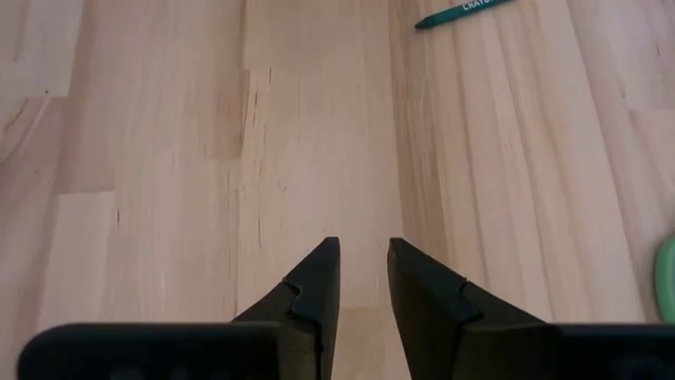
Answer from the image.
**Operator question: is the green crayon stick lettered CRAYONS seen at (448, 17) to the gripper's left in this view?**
no

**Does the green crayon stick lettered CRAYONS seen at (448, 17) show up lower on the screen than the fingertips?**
no

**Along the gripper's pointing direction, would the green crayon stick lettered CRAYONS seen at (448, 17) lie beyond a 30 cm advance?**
no

